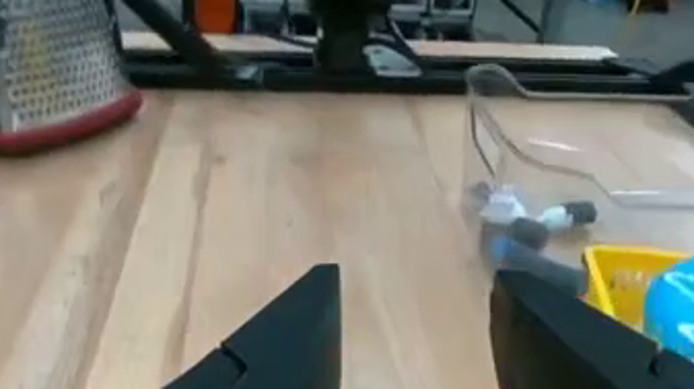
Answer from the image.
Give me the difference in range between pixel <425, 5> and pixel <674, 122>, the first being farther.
roughly 156.5 centimetres

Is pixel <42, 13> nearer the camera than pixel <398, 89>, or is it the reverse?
pixel <42, 13>

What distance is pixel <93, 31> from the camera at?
roughly 57.4 centimetres

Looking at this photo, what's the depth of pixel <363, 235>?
roughly 49.0 centimetres

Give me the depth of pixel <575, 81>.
roughly 74.6 centimetres

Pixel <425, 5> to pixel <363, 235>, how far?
roughly 192.8 centimetres

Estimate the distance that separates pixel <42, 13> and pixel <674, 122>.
roughly 62.9 centimetres

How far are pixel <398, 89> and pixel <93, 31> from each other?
roughly 31.4 centimetres

